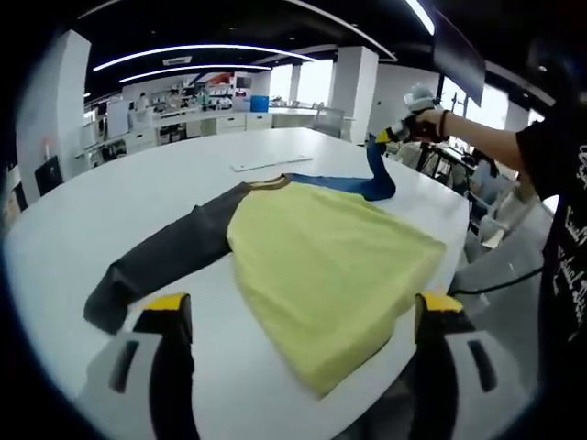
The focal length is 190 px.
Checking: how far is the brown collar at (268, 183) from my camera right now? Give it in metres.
0.471

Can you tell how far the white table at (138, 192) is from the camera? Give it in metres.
0.392

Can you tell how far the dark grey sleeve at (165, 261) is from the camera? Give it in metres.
0.238

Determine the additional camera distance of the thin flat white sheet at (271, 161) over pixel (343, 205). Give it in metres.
0.212

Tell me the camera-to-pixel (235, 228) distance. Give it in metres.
0.320

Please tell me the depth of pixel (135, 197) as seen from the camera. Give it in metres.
0.373

